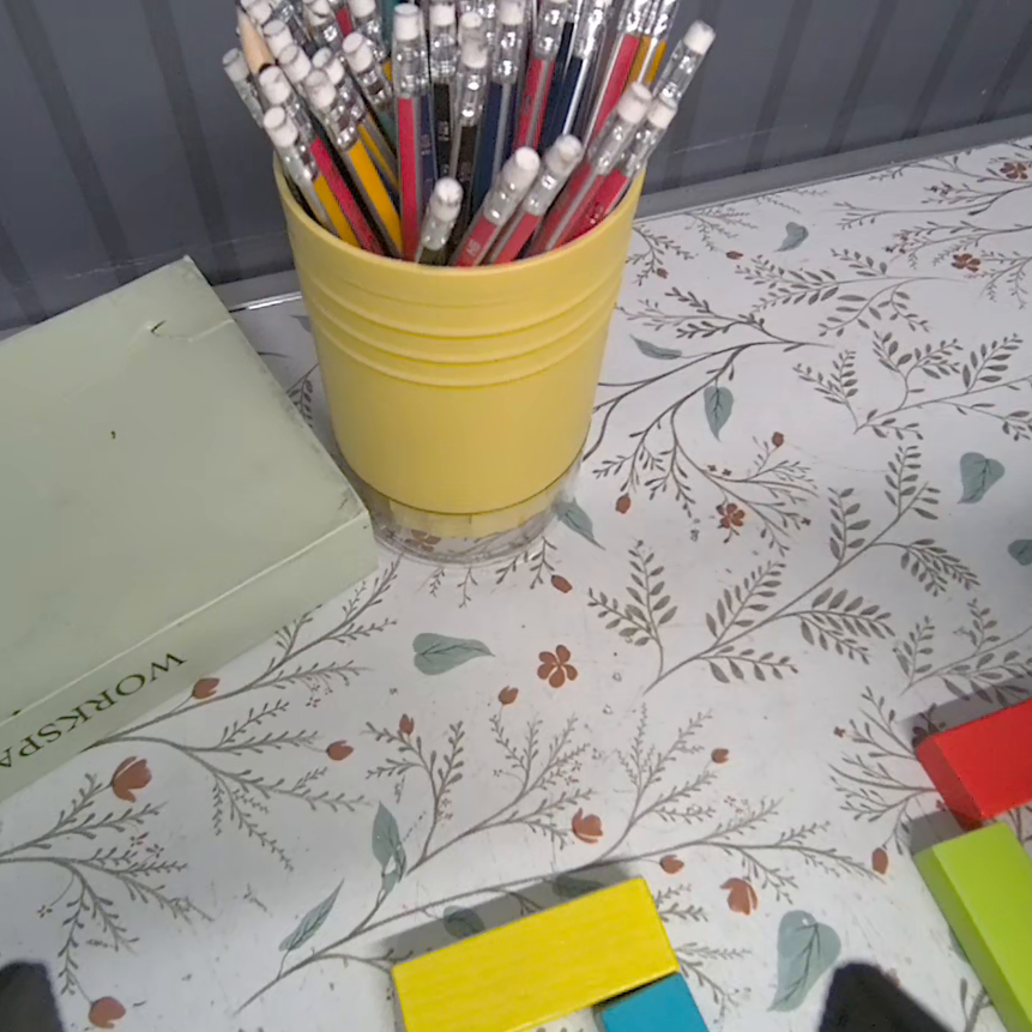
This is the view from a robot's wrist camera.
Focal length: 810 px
1. To push the red block at pixel (1023, 753) closer to the yellow block at pixel (567, 958), which way in the camera image should the gripper shove it, right or left?
left
2. If the red block at pixel (1023, 753)'s image x-coordinate (increasing rightward) were mistakenly reported using the yellow block at pixel (567, 958)'s, would the value be too small or too large?
too small
